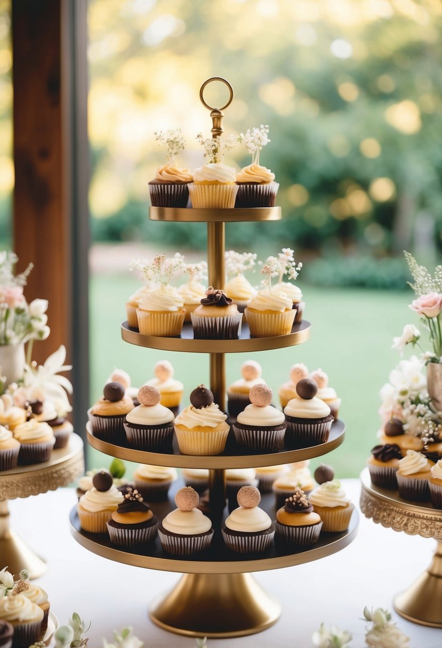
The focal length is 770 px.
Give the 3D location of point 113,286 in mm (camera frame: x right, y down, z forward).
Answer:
(-859, -295, 6113)

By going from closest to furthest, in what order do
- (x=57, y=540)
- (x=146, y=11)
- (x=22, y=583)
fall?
(x=22, y=583)
(x=57, y=540)
(x=146, y=11)

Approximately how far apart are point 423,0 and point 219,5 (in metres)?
1.43

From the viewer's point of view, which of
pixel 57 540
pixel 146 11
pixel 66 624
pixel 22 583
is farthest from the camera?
pixel 146 11

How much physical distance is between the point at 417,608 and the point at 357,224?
13.0 feet

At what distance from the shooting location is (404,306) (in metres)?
6.05

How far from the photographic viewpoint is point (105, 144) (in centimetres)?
570

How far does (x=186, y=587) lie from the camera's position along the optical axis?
2.42 metres

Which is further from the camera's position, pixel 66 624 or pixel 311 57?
pixel 311 57

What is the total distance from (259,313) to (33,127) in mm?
1820

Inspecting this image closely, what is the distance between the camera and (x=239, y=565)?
2098mm

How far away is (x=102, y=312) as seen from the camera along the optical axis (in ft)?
20.9

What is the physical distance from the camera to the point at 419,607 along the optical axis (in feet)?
7.93

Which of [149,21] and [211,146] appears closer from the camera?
[211,146]

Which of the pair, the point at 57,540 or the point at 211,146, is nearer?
the point at 211,146

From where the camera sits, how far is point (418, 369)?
8.52ft

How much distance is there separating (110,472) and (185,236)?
3.07 meters

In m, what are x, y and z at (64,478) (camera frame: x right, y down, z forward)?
(-0.54, 0.54, 2.66)

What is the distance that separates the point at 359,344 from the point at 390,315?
36 centimetres

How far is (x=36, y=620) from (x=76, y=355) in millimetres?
2052

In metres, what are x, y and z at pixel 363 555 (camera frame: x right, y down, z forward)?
(0.53, 0.87, 2.86)

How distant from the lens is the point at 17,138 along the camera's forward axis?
3512 mm

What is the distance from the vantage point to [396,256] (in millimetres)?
5918
